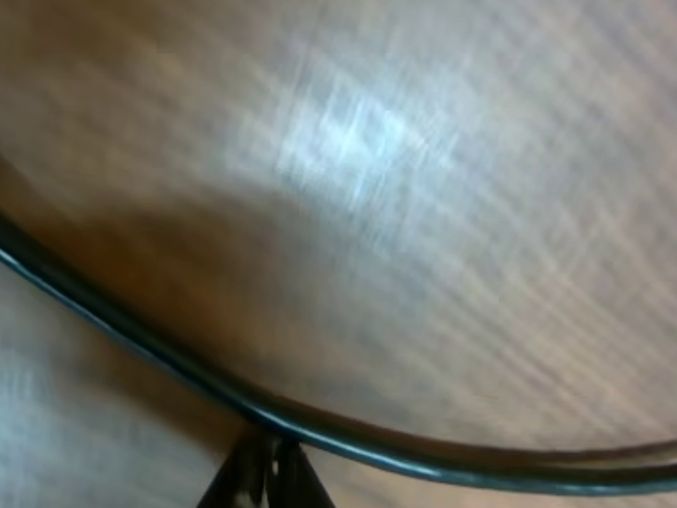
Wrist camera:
Taking depth into account, the point at x=316, y=164 and the point at x=45, y=312 are 43 millimeters apart.
The camera sees the point at x=492, y=457 at a depth of 106 millimeters.
In this image, the depth of the point at x=542, y=157 is roughly 88 millimeters.
The distance between the camera and the point at x=45, y=312 comes out to 77 millimeters.
In terms of distance to the camera, between the point at x=316, y=164 and the point at x=508, y=398 the larger belongs to the point at x=508, y=398.
The scene depth at the point at x=287, y=32 is 73 millimeters.
As far as I can tell, the point at x=587, y=364 is 104 millimeters from the camera.
